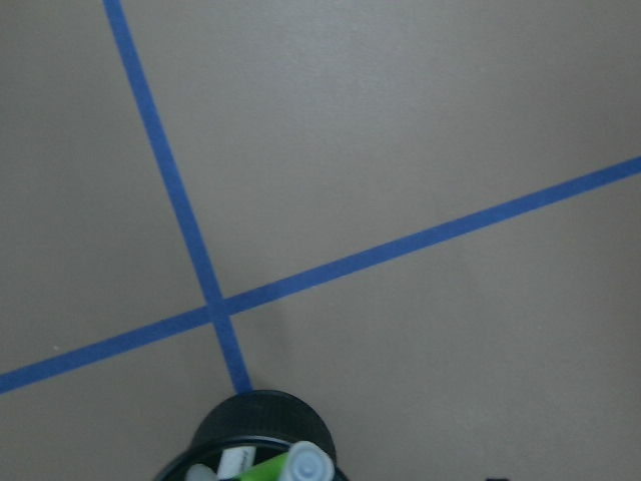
From the lens, pixel (461,179) is about 11.2 inches away.
The camera's distance to pixel (155,135) comes out to 10.9 inches.
The distance from the camera to pixel (146,453) is 10.0 inches.
The camera's distance to pixel (53,296) comes out to 10.3 inches.
